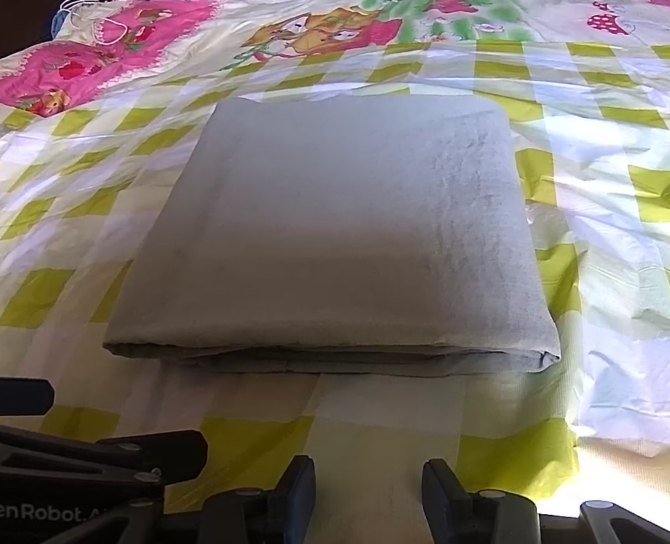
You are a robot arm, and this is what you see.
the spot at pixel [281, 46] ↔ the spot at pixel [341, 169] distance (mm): 538
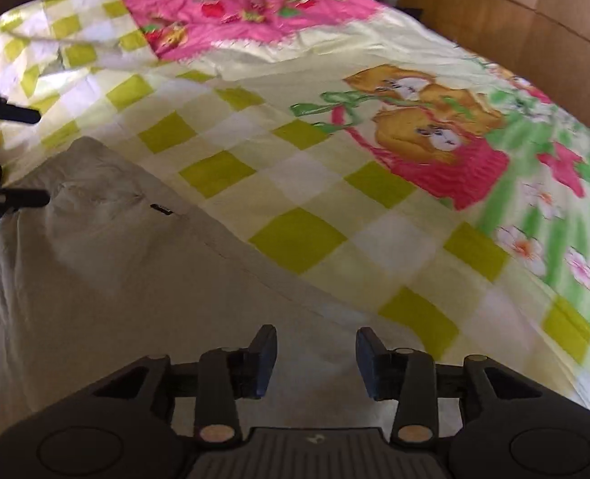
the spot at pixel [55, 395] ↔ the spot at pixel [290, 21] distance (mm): 819
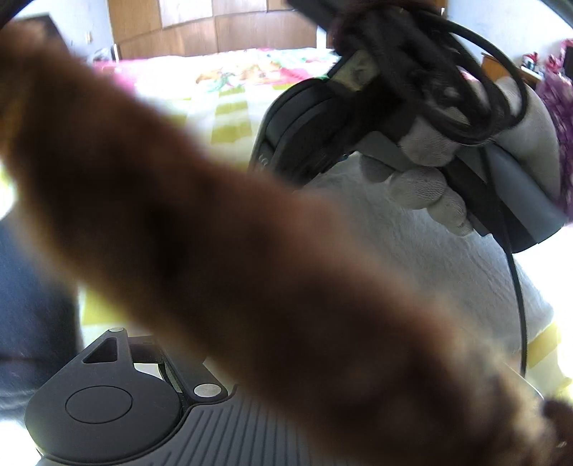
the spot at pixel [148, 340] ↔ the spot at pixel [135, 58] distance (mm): 2521
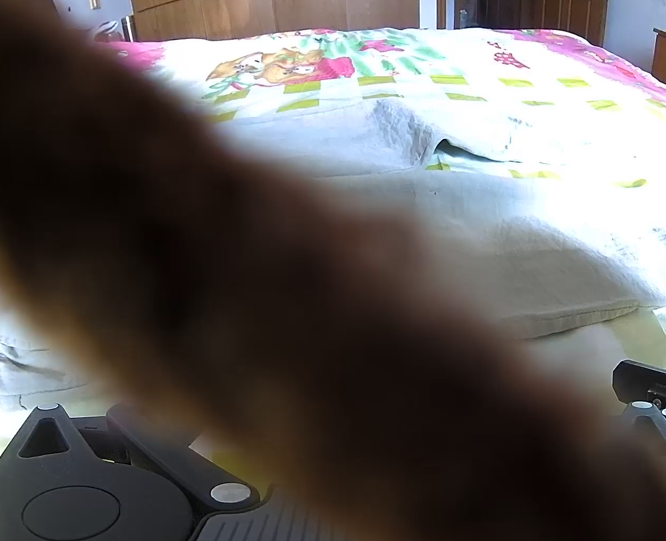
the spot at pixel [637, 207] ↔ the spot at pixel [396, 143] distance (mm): 245
